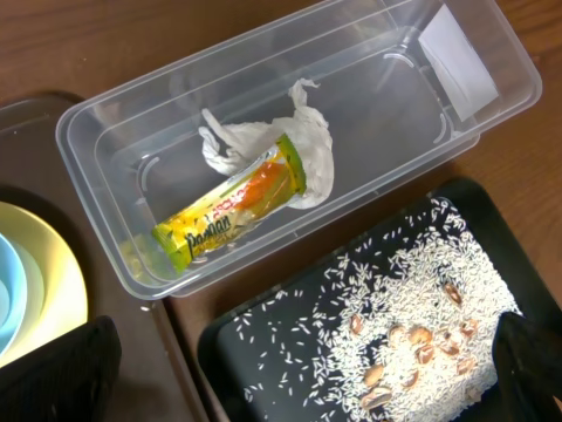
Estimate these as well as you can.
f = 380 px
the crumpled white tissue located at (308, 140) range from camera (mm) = 310
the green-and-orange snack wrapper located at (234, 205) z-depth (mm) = 309
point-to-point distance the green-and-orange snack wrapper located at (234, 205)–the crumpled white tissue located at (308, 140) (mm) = 80
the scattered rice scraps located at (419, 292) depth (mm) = 334
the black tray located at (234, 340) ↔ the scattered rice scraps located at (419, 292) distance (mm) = 167
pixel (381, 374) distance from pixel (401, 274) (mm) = 87
